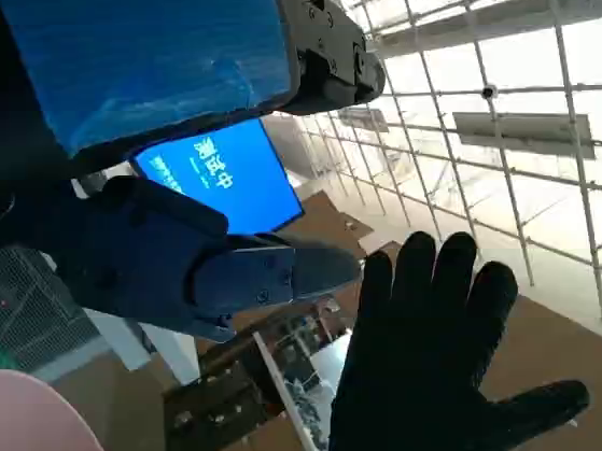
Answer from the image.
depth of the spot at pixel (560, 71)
2.59m.
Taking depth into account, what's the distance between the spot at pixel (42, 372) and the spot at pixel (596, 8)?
2.83m.
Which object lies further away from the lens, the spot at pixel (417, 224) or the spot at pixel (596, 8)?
The spot at pixel (417, 224).
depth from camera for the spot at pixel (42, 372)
0.94m.
